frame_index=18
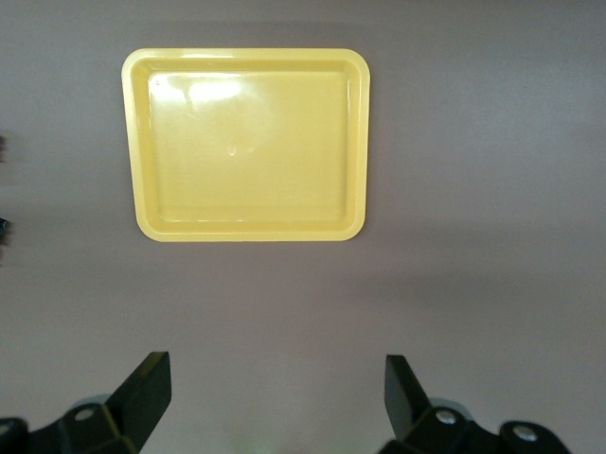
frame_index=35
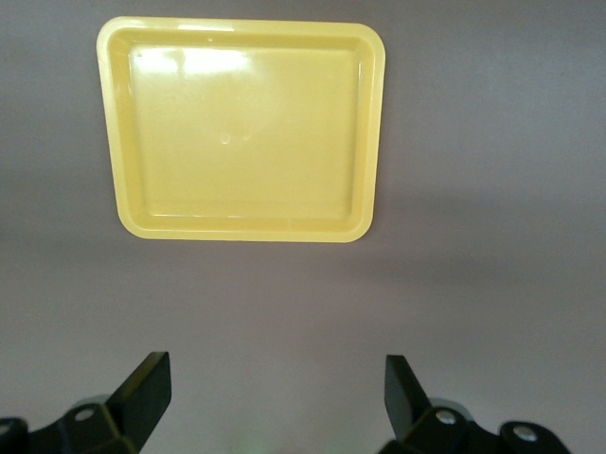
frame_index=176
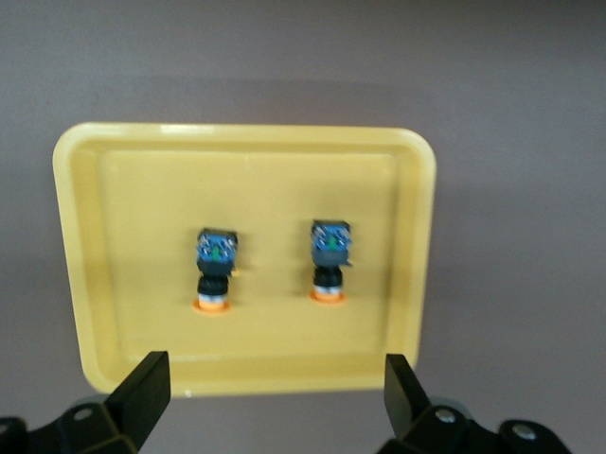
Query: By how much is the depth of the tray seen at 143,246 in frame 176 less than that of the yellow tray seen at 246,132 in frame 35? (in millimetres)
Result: 118 mm
